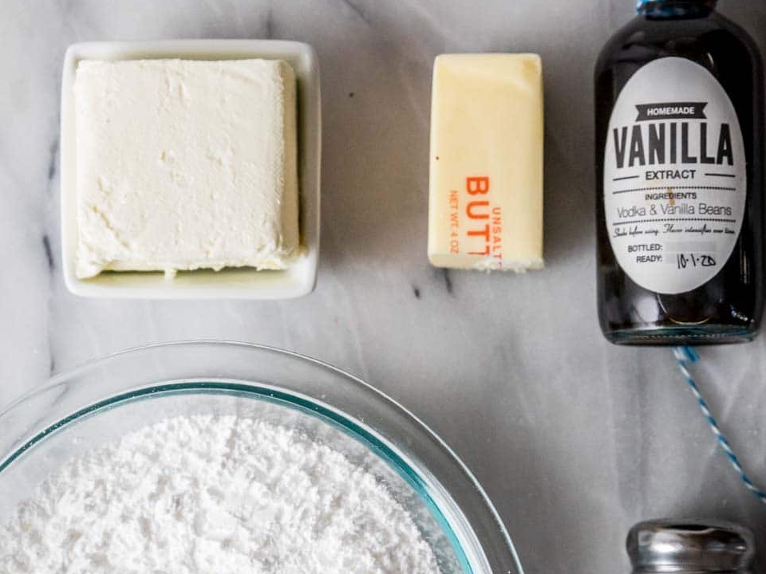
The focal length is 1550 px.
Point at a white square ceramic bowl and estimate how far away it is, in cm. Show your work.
Pixel: (198, 279)
Opposite edges: (187, 299), (215, 41)
Size in the image = √((215 − 187)² + (299 − 41)²) = 260 px
Actual size ≈ 7.7 cm
Depth = focal length × actual size ÷ size in the image = 1550 × 7.7 ÷ 260 = 45.9 cm
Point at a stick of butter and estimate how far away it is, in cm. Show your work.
Pixel: (487, 161)
Opposite edges: (483, 268), (487, 55)
Size in the image = √((487 − 483)² + (268 − 55)²) = 213 px
Actual size ≈ 6.2 cm
Depth = focal length × actual size ÷ size in the image = 1550 × 6.2 ÷ 213 = 45.1 cm
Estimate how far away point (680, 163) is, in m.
0.432
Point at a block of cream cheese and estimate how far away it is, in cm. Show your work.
Pixel: (187, 166)
Opposite edges: (77, 174), (296, 157)
Size in the image = √((296 − 77)² + (174 − 157)²) = 220 px
Actual size ≈ 6.3 cm
Depth = focal length × actual size ÷ size in the image = 1550 × 6.3 ÷ 220 = 44.4 cm
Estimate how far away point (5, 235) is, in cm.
48.6
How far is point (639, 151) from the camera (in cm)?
43.4
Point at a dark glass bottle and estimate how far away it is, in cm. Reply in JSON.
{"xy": [679, 160], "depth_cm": 43.2}
